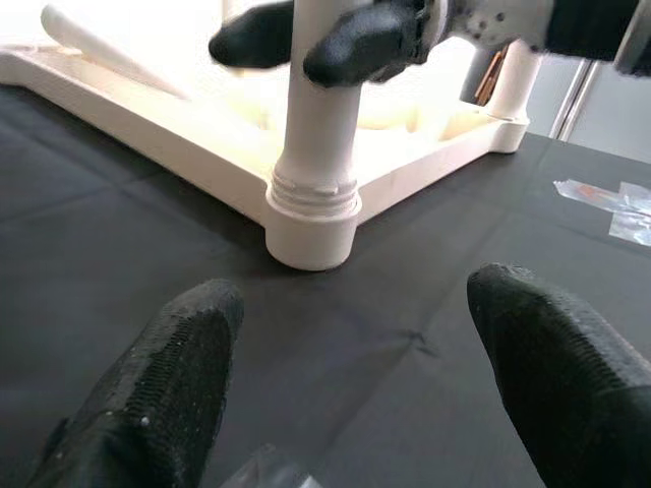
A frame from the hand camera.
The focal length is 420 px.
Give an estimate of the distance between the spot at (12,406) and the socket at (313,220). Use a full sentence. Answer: The distance from the spot at (12,406) to the socket at (313,220) is 135 millimeters.
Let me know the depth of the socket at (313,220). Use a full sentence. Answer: The camera sees the socket at (313,220) at a depth of 202 millimeters.
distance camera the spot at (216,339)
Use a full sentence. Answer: Along the camera's viewing axis, the spot at (216,339) is 80 millimeters out.
